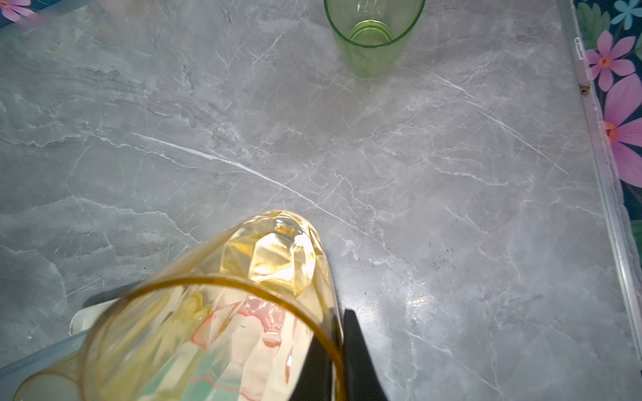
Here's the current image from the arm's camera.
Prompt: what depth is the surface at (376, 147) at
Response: About 27.9 cm from the camera.

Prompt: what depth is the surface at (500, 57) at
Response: About 26.0 cm from the camera.

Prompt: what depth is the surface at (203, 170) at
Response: About 30.2 cm from the camera.

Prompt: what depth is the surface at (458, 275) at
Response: About 27.6 cm from the camera.

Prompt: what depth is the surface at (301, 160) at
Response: About 28.8 cm from the camera.

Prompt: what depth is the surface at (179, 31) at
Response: About 29.5 cm from the camera.

